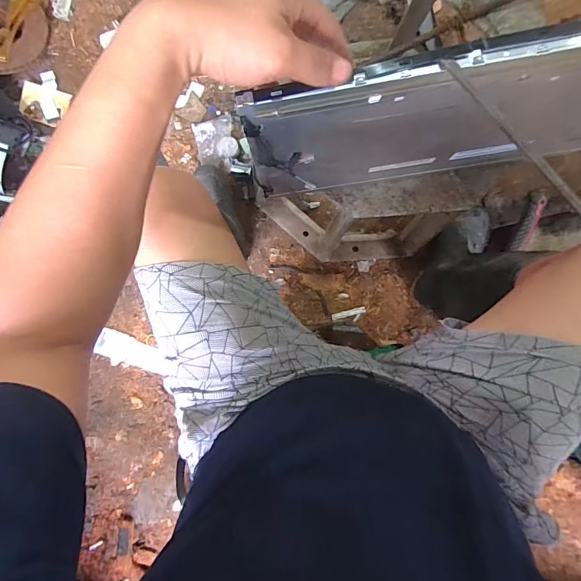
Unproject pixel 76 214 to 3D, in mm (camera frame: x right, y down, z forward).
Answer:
(-124, -44, 202)

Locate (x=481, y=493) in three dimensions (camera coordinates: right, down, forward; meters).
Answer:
(0.128, 0.135, 0.280)

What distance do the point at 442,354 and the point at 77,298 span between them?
42.9 cm

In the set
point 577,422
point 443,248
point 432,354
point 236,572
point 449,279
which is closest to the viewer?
point 236,572

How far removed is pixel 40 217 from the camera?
19.5 cm

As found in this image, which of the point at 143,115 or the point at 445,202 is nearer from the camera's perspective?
the point at 143,115

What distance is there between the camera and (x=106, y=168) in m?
0.20

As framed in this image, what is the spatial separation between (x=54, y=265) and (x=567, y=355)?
0.47 m

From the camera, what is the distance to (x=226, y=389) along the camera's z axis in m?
0.42

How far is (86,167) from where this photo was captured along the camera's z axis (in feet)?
0.65

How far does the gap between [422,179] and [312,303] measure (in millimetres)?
434

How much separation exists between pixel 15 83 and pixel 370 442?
1.06 metres

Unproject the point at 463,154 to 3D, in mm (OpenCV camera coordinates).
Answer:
(207, -167, 457)

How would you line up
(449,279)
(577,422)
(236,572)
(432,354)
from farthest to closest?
(449,279)
(432,354)
(577,422)
(236,572)

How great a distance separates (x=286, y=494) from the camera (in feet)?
0.84

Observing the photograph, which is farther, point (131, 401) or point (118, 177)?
point (131, 401)

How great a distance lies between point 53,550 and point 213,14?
268mm

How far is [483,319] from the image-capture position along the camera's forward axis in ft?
1.70

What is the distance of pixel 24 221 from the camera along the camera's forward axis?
19.3 centimetres

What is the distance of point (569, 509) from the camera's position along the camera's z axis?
3.147 ft

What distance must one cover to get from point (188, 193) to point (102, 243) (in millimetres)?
207

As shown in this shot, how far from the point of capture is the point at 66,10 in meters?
0.82

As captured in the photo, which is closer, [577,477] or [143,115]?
[143,115]
